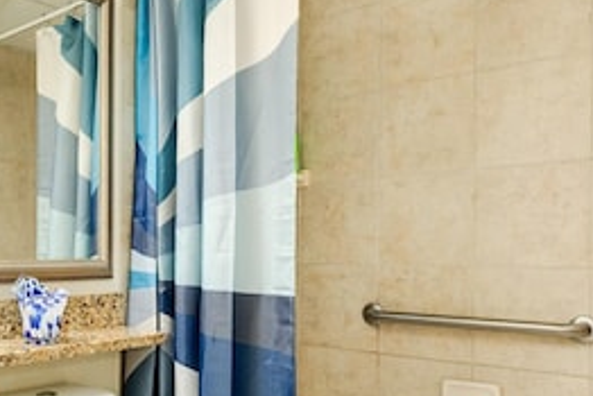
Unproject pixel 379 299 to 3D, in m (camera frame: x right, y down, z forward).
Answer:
(0.26, 0.37, 2.36)

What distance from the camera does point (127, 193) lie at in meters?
1.94

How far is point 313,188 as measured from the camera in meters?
2.51

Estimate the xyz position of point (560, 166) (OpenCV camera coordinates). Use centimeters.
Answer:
(73, -8, 215)

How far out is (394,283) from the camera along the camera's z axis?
2338 mm

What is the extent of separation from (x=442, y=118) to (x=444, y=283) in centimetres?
55

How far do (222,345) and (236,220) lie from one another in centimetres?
35

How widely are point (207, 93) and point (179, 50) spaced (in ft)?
0.59

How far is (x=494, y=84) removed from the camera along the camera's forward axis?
2255 mm

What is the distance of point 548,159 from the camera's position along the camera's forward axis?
85.2 inches

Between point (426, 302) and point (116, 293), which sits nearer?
point (116, 293)

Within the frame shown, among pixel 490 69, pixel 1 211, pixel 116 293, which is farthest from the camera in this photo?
pixel 490 69

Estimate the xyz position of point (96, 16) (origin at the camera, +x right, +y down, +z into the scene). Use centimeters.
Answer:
(-62, -56, 190)

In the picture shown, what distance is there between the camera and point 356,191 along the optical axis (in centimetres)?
244

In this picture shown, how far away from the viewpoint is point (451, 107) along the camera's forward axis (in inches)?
90.9

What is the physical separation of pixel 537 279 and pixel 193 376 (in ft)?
3.54

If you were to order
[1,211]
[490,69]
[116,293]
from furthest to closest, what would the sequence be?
[490,69]
[116,293]
[1,211]

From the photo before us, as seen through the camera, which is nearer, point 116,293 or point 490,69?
point 116,293

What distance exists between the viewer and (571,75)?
216 cm

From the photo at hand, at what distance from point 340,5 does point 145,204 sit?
1.13m

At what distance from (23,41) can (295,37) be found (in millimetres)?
742

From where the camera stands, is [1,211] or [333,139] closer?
[1,211]

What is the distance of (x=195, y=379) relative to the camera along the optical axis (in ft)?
5.86
